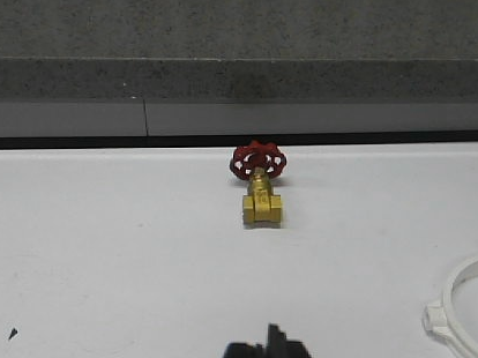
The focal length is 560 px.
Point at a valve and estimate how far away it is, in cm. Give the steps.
Pixel: (258, 162)
Edge pixels: (258, 142), (258, 221)
Size in pixels = 221 - 142 = 79 px
True size ~ 7.2 cm
Distance from the camera = focal length * true size / size in pixels = 560 * 7.2 / 79 = 51.0 cm
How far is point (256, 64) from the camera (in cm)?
51.6
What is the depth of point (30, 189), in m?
0.52
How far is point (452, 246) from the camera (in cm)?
48.6
